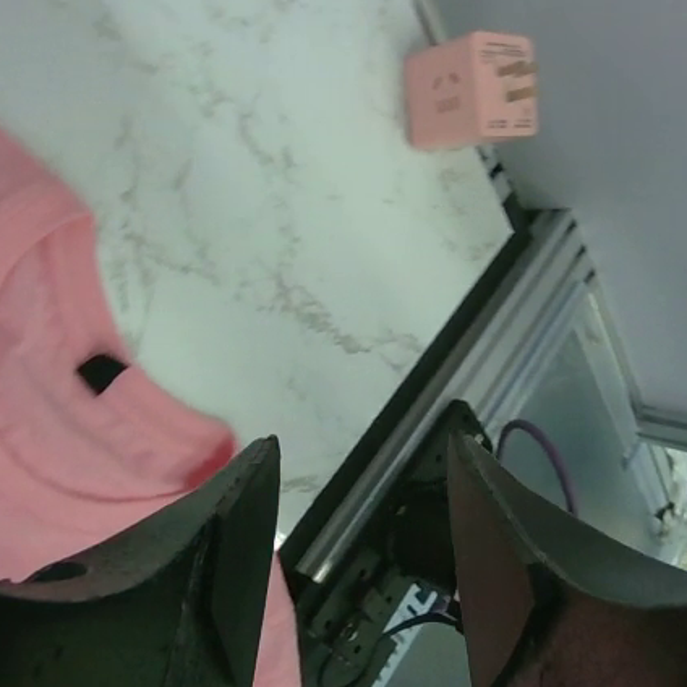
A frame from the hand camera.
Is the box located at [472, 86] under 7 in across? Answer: yes
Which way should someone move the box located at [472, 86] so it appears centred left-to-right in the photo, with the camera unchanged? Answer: left
